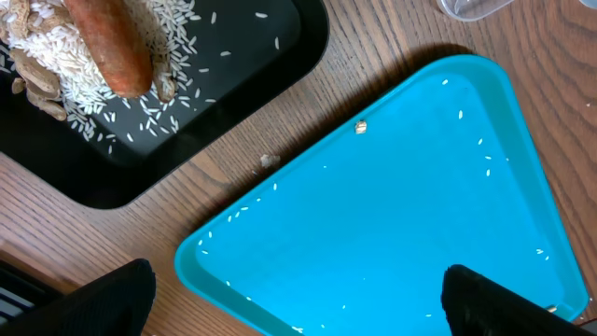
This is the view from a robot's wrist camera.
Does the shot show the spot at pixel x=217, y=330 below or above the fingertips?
below
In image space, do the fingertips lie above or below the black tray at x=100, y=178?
below
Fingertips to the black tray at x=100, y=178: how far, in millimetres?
177
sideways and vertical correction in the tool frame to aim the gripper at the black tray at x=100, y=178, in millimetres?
136 left and 24 down
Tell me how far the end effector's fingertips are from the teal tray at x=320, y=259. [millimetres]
202
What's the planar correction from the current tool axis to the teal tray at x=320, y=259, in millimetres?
20 right and 133 down
